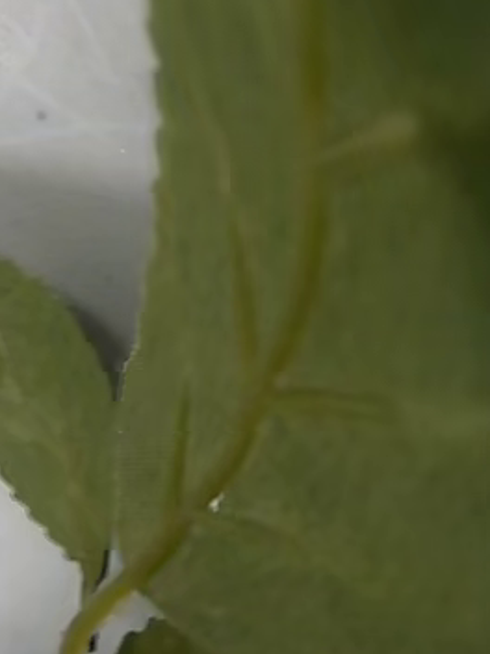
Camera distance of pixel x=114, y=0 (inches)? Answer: 2.7in
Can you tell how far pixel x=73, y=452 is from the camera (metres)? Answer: 0.079m
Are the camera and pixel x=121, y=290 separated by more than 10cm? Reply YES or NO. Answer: NO
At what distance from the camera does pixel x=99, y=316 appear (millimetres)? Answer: 77mm
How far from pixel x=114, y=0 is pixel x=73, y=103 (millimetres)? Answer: 10mm
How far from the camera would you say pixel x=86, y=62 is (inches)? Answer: 2.8in
